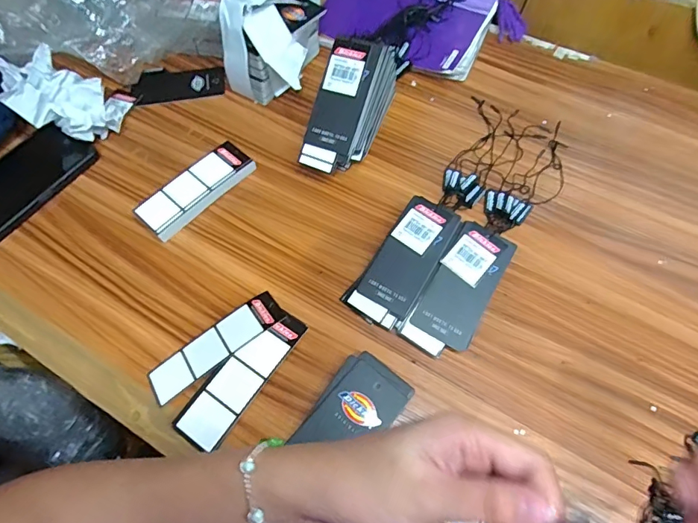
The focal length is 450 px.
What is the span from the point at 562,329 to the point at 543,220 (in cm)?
11.2

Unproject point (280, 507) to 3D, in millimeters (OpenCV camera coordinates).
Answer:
(-33, 120, 220)

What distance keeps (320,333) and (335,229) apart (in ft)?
0.34

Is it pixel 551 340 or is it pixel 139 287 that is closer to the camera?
pixel 551 340

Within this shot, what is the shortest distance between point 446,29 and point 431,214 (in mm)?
278

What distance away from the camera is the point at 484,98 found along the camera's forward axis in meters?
0.52

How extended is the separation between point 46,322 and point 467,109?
0.47 m

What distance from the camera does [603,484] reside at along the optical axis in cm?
32.9

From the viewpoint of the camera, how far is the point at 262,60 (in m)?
0.49

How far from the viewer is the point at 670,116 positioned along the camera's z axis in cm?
49.7

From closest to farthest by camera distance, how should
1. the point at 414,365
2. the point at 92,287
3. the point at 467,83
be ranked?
the point at 414,365
the point at 92,287
the point at 467,83

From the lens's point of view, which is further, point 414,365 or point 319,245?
point 319,245

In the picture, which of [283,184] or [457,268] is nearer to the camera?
[457,268]

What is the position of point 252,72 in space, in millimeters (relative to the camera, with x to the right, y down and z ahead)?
(-105, -206, 492)

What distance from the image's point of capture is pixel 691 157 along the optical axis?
0.48 meters

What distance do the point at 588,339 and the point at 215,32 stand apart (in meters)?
0.47

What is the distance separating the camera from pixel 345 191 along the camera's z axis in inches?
18.10

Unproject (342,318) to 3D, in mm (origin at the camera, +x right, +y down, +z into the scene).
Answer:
(-6, 50, 395)

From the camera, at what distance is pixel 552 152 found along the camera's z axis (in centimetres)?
47.9

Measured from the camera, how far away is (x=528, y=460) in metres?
0.20

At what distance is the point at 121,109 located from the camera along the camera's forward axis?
504mm

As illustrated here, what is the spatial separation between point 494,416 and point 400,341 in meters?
0.09

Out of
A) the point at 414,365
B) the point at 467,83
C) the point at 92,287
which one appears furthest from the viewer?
the point at 467,83
